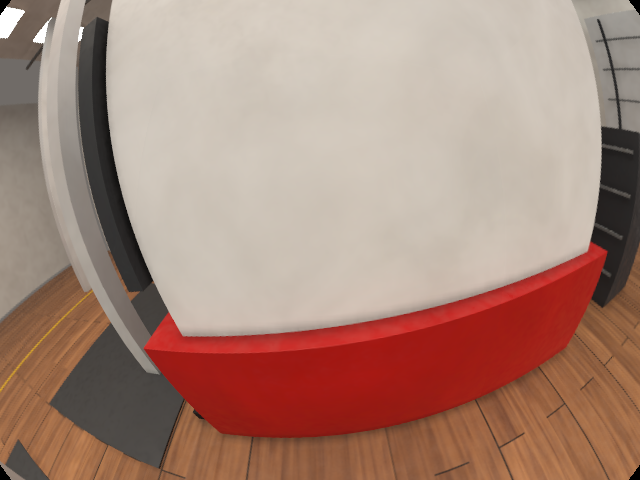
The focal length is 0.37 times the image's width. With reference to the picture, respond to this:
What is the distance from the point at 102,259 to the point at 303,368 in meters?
1.040

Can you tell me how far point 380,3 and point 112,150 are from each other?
64.0 centimetres

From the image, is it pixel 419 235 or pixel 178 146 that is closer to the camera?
pixel 178 146

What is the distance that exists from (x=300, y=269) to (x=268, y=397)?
0.408 metres

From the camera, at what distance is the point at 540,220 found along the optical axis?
43.7cm

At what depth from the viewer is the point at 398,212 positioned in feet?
1.392

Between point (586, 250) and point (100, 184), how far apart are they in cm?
153.0

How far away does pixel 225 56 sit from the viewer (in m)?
0.305

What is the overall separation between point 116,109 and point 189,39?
21.7 centimetres

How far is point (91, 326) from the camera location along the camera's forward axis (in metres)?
1.378

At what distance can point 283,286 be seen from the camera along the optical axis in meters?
0.477

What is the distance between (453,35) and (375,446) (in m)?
1.191

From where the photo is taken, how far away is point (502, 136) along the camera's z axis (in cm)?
36.3

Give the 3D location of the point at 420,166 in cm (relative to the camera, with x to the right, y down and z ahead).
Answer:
(18.5, -13.5, 39.2)

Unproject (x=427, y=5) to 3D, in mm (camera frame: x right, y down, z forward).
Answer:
(211, -461, 262)

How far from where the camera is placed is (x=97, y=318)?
1502 millimetres

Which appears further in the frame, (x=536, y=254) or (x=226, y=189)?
(x=536, y=254)

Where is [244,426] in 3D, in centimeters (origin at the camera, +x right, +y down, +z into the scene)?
(-27.6, 68.2, 64.2)

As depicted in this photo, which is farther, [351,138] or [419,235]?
[419,235]

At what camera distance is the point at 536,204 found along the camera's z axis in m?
0.420

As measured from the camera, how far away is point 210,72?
1.033 feet
